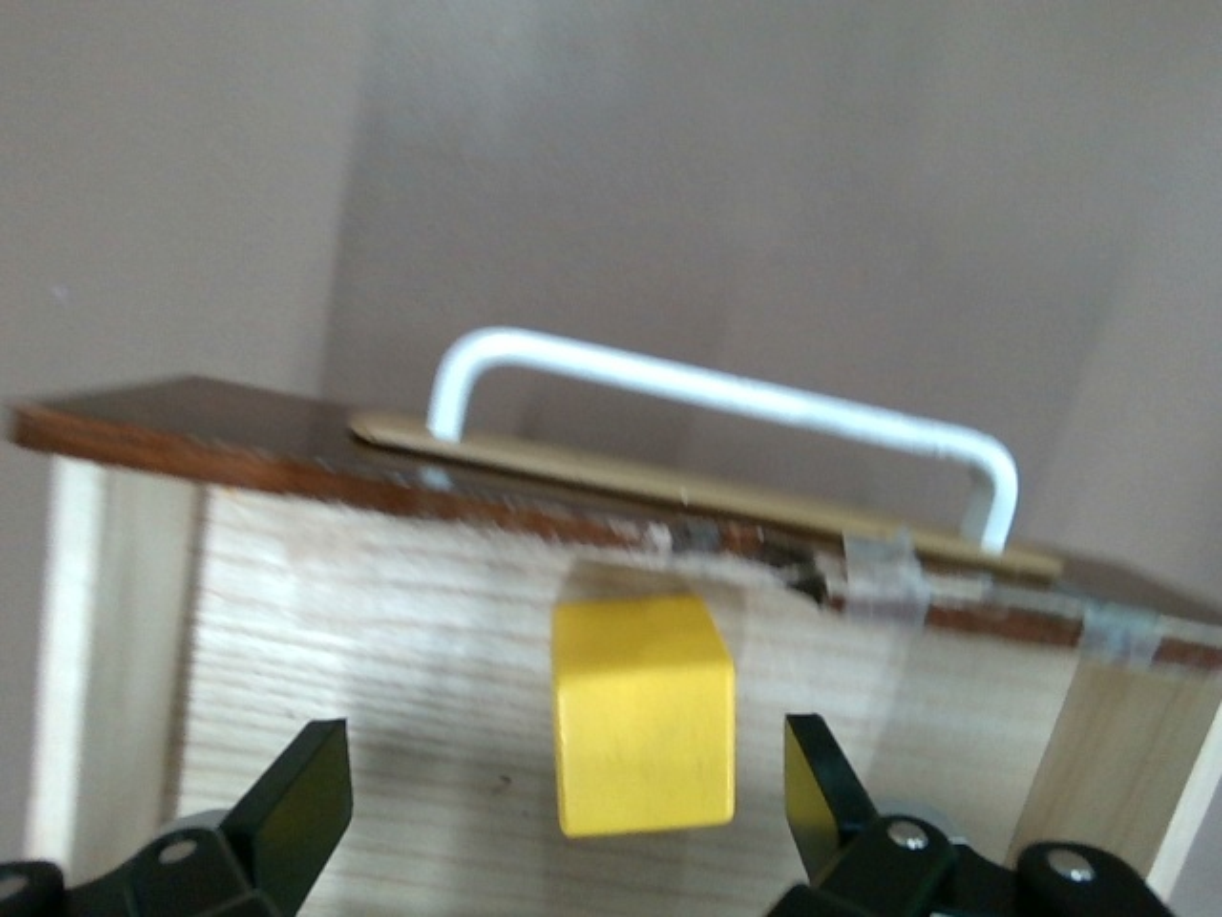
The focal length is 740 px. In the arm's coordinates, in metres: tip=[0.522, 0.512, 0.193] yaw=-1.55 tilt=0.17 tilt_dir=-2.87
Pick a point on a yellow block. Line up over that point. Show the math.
Yellow block: pixel (642, 667)
Spot straight below the gripper: (569, 577)
Gap right in the picture ≈ 0.019 m
Gap up in the picture ≈ -0.004 m
Picture right, in the arm's axes = (cos(yaw), sin(yaw)) = (cos(-1.55), sin(-1.55)) = (0.021, -1.000)
Picture up, in the arm's axes = (-sin(yaw), cos(yaw)) = (1.000, 0.021)
Move = gap right × picture right + gap up × picture up = 0.019 × (0.021, -1.000) + (-0.004) × (1.000, 0.021) = (-0.004, -0.019) m
Goal = tip + move = (0.522, 0.512) + (-0.004, -0.019) = (0.518, 0.493) m
Distance to move = √((-0.004)² + (-0.019)²) = 0.019 m
Lined up before the move (within 0.02 m)? 0.019 < 0.02, so yes
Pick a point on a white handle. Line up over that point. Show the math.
White handle: pixel (485, 348)
Spot straight below the gripper: (569, 577)
Gap right in the picture ≈ -0.018 m
Gap up in the picture ≈ 0.079 m
Picture right, in the arm's axes = (cos(yaw), sin(yaw)) = (cos(-1.55), sin(-1.55)) = (0.021, -1.000)
Picture up, in the arm's axes = (-sin(yaw), cos(yaw)) = (1.000, 0.021)
Move = gap right × picture right + gap up × picture up = -0.018 × (0.021, -1.000) + 0.079 × (1.000, 0.021) = (0.079, 0.020) m
Goal = tip + move = (0.522, 0.512) + (0.079, 0.020) = (0.601, 0.532) m
Distance to move = √(0.079² + 0.020²) = 0.081 m
Lined up before the move (within 0.02 m)? 0.081 ≥ 0.02, so no
